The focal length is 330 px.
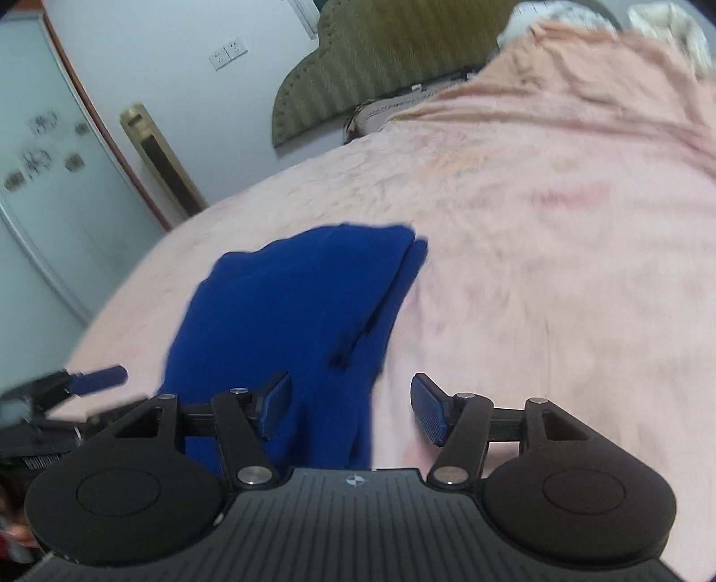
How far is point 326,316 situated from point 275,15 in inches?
62.20

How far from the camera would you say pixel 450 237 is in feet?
0.93

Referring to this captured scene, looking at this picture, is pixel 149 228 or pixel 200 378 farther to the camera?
pixel 149 228

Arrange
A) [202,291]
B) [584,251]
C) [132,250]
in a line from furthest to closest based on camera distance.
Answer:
[132,250] → [202,291] → [584,251]

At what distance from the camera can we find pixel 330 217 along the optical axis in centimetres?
42.7

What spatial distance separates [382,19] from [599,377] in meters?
1.58

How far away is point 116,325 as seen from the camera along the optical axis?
540 mm

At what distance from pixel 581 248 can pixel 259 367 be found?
0.24 meters

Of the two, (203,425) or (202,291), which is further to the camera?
(202,291)

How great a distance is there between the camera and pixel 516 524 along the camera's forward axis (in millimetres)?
41

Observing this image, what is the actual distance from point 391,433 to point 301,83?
4.953 ft

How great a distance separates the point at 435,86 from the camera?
1.20m

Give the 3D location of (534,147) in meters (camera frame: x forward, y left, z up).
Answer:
(0.324, -0.215, 0.179)

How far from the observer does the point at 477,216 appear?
28.5 cm

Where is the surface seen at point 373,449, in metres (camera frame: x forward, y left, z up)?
(0.170, -0.011, -0.083)

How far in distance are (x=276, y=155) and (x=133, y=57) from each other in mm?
981

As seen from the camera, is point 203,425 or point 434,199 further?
point 434,199

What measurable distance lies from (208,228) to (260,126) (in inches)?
37.25

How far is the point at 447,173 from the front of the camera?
371 mm

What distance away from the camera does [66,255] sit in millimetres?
930

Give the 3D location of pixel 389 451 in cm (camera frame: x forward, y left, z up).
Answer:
(16.7, -2.0, -8.2)

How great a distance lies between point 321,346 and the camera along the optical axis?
0.20 meters

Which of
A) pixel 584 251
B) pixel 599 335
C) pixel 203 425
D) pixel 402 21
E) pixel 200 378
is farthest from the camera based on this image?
pixel 402 21
